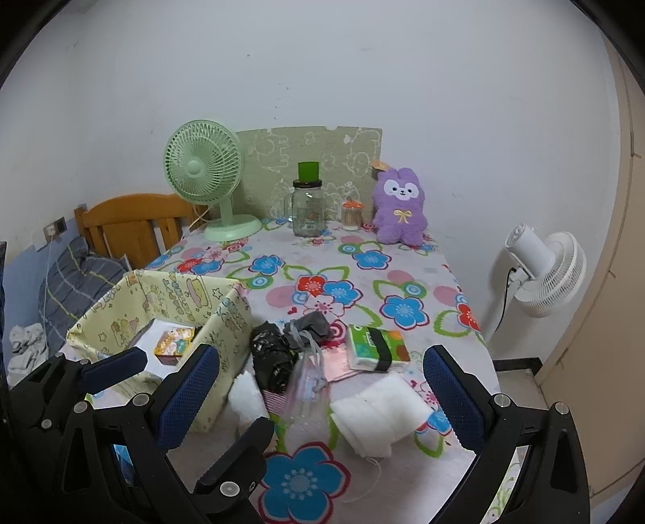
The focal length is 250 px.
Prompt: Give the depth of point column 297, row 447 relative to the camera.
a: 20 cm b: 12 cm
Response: a

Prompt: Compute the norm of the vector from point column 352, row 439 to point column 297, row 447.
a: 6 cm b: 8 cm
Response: a

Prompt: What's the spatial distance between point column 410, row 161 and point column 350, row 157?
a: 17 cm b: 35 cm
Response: a

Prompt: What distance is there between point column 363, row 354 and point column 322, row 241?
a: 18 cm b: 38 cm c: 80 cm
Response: b

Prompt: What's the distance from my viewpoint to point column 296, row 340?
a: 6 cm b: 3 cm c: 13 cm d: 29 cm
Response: d

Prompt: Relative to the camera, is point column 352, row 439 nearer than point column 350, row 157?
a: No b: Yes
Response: b

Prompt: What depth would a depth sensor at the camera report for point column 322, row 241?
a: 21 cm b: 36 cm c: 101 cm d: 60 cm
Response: d

